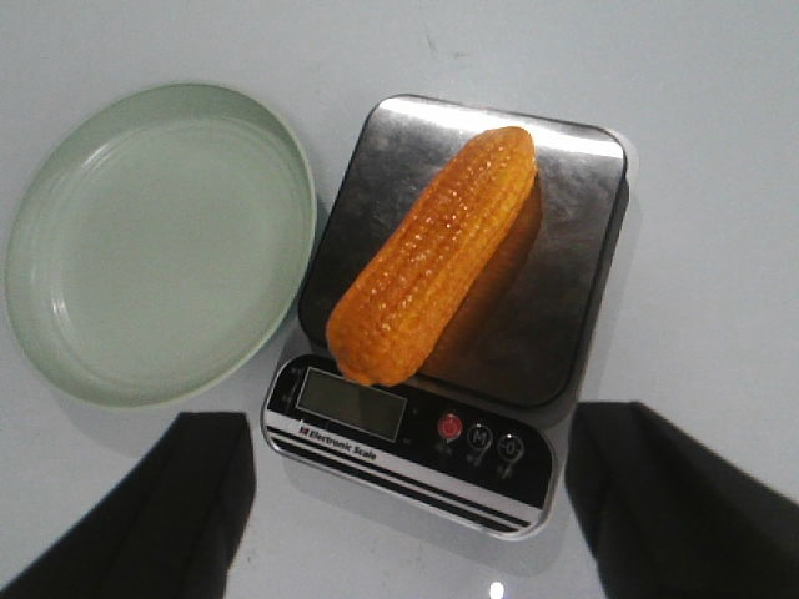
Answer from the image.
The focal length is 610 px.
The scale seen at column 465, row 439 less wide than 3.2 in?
No.

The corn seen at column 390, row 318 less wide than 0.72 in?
No.

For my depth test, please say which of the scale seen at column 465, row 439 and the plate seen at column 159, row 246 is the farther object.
The plate is more distant.

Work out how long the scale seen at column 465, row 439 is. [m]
Looks like 0.195 m.

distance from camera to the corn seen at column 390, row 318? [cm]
The corn seen at column 390, row 318 sits about 25.6 cm away.

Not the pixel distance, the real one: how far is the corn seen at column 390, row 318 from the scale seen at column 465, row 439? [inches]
My estimate is 2.9 in.

